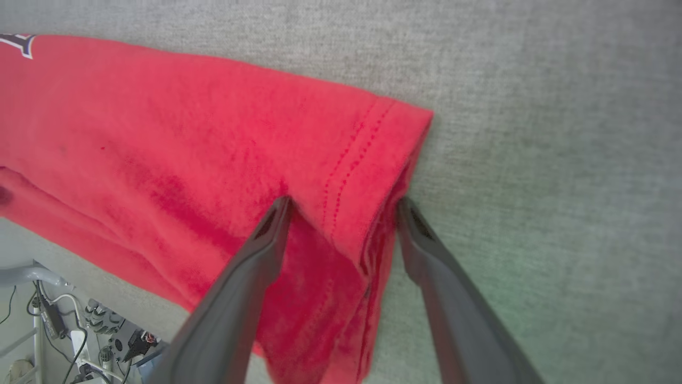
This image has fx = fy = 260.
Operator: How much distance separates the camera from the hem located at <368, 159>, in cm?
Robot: 9.0 centimeters
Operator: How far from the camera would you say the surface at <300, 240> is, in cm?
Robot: 11.2 centimeters
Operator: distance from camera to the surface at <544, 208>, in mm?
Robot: 82 millimeters
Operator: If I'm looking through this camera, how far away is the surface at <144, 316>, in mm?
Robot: 177 millimeters
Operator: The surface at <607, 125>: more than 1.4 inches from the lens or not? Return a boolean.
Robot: True
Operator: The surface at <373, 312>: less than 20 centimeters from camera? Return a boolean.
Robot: True
